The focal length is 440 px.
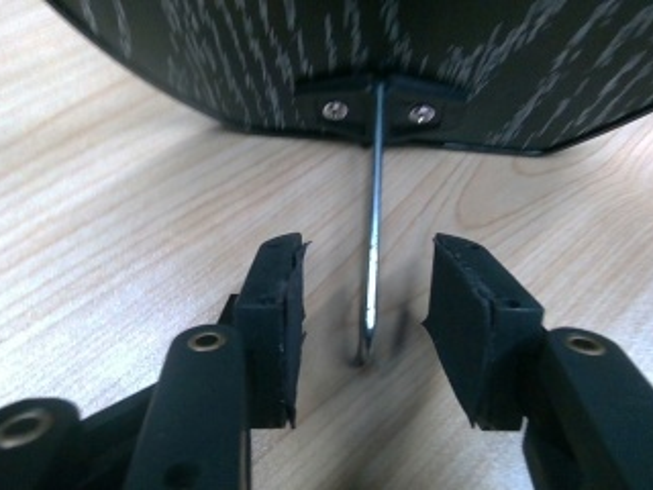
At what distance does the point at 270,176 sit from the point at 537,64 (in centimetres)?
7.9

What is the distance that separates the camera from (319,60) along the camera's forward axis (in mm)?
93

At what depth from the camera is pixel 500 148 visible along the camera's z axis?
0.461 feet

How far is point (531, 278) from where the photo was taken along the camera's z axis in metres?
0.119

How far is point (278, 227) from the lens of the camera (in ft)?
0.423

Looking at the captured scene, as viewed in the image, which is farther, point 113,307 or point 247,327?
point 113,307

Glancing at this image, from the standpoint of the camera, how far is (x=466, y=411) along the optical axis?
7.7 centimetres

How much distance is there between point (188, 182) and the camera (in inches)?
5.45

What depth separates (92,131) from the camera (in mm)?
151

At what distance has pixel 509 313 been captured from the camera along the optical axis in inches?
2.71

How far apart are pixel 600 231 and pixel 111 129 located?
15.9 centimetres

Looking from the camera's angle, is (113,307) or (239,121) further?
(239,121)

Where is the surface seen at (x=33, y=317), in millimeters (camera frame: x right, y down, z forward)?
(-76, 19, 114)

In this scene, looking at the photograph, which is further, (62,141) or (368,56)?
(62,141)

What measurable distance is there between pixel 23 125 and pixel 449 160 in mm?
146

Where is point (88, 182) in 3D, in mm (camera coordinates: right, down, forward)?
(-75, -20, 139)

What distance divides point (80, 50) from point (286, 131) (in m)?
0.100

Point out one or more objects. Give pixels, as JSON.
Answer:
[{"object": "wire leg", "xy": [374, 205]}]
